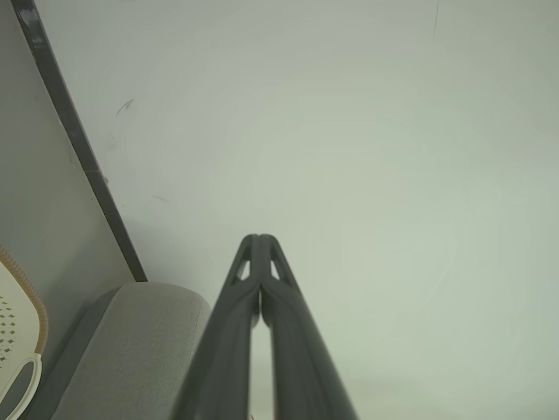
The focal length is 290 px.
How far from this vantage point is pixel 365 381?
1398mm

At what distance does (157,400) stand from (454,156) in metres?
0.95

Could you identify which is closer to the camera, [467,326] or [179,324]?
[179,324]

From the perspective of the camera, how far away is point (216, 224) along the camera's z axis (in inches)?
36.19

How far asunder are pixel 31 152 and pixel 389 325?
1335 mm

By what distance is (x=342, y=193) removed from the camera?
87.5 cm

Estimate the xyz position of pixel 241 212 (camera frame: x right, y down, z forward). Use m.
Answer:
(-0.120, 0.009, 0.902)

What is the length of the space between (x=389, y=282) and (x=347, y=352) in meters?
0.45

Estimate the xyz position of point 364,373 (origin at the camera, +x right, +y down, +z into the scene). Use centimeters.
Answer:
(42.0, 79.8, 136.1)

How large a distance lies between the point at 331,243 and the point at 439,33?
628 millimetres

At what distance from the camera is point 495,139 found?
797mm

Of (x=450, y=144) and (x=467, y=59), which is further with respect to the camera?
(x=450, y=144)

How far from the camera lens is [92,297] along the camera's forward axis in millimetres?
806

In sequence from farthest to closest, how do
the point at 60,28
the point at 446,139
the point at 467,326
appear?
the point at 467,326 → the point at 446,139 → the point at 60,28

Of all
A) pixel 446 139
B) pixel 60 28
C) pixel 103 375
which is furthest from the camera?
pixel 446 139

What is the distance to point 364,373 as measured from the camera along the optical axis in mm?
1361

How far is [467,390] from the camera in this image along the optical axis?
1.46 m

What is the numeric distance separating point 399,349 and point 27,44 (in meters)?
1.66

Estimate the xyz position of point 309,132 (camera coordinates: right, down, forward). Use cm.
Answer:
(8.2, -20.8, 78.4)

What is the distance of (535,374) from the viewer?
1.40m

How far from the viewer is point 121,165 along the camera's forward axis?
0.81 meters

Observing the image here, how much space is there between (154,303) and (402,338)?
105.4 cm

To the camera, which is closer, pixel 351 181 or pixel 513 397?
pixel 351 181
